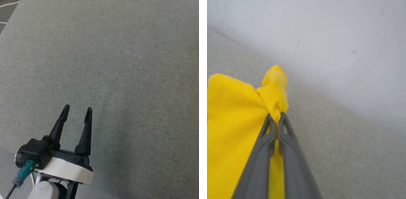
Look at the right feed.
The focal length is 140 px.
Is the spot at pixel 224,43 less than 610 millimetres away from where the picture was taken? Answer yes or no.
Yes.

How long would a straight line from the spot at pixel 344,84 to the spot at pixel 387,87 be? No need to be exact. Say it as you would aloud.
Eighty-nine millimetres.

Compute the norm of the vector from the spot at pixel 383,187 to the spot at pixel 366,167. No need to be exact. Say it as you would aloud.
Thirty-six millimetres.

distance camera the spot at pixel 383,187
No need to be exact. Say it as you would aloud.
Two hundred thirty-four millimetres.

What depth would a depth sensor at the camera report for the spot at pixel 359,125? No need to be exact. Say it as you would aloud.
Two hundred eighty-nine millimetres.

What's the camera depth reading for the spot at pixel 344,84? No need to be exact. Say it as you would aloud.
Three hundred seventy-six millimetres.

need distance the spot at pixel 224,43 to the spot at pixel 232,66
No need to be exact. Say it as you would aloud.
Seventy-two millimetres.

